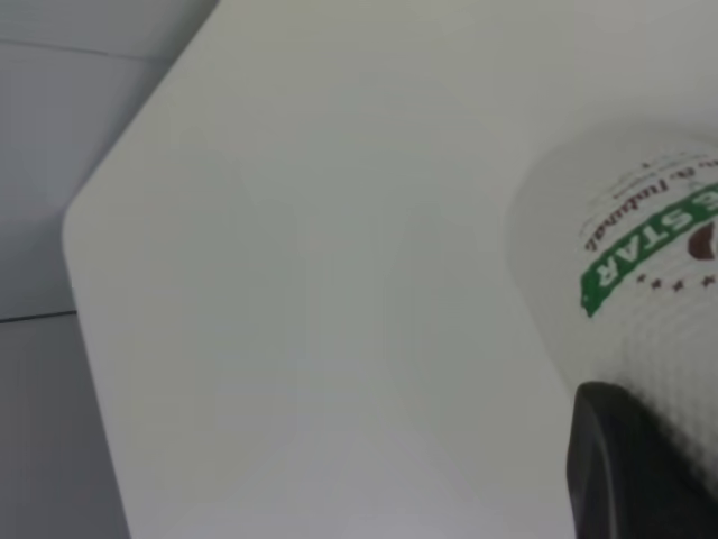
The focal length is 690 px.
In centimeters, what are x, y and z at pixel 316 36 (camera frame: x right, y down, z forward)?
(-2.3, -11.2, 32.0)

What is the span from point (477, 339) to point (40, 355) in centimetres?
59.2

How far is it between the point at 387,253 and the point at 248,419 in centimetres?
14.5

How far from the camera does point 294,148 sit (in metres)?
0.337

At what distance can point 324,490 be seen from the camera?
1.120 feet

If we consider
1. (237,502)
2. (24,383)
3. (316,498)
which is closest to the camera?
(316,498)

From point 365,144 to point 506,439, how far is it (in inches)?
5.43

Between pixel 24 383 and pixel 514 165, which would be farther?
pixel 24 383

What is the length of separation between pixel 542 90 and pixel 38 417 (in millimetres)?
632

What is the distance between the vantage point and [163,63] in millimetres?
495

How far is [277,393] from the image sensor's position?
0.362 meters

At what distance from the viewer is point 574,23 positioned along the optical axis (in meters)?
0.229

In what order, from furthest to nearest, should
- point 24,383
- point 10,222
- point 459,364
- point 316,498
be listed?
point 24,383 → point 10,222 → point 316,498 → point 459,364

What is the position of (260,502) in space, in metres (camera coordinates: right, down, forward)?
(-0.058, 0.124, 0.381)

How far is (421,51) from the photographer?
0.276 metres

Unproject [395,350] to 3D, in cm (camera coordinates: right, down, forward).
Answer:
(1.3, 3.2, 29.9)

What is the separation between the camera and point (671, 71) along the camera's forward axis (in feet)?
0.684

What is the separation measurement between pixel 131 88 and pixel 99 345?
19.3 cm

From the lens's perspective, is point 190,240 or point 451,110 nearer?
point 451,110

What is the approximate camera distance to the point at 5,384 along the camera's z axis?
690mm

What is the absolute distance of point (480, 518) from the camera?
0.901ft

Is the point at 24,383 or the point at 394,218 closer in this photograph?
the point at 394,218

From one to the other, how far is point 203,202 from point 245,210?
0.042 metres
